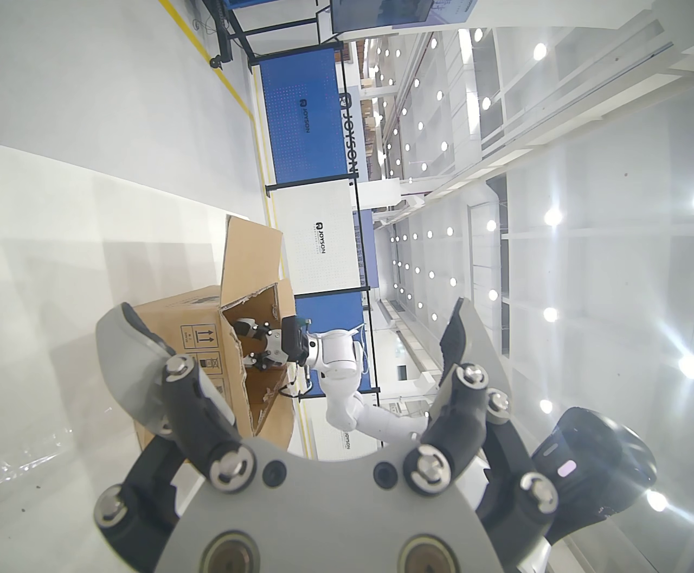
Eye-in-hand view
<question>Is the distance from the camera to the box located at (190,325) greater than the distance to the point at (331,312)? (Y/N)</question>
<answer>N</answer>
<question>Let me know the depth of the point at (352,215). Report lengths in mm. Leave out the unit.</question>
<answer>3164</answer>
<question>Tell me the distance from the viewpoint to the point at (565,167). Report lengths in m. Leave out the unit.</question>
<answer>3.208</answer>
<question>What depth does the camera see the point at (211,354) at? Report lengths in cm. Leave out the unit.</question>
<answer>34.4</answer>
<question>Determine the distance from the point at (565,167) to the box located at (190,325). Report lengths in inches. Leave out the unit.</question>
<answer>183.3</answer>
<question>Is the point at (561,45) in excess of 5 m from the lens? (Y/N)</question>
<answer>N</answer>
